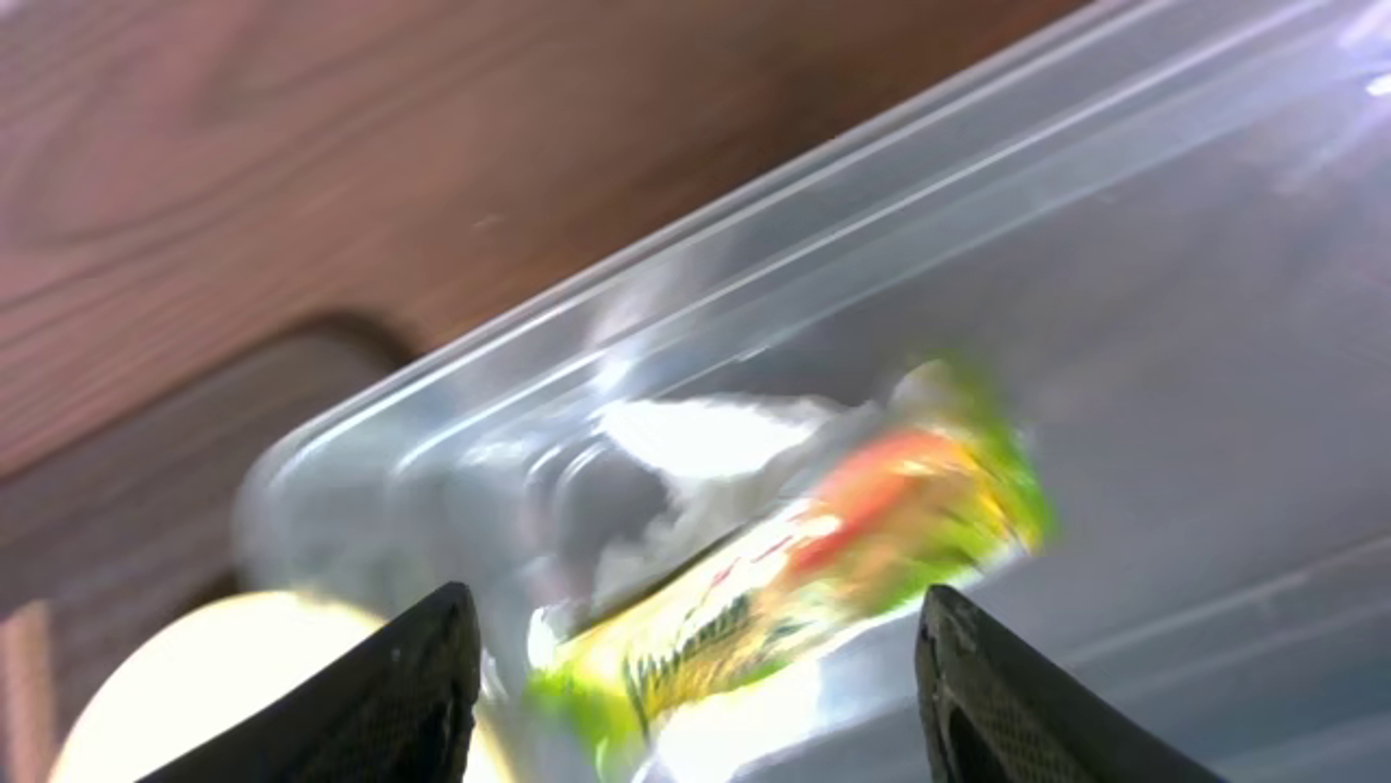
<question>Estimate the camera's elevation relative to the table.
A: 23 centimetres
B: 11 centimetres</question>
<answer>A</answer>
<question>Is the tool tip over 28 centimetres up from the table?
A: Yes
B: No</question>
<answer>B</answer>
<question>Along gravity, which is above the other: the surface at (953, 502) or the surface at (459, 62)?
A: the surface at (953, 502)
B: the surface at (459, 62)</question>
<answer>A</answer>
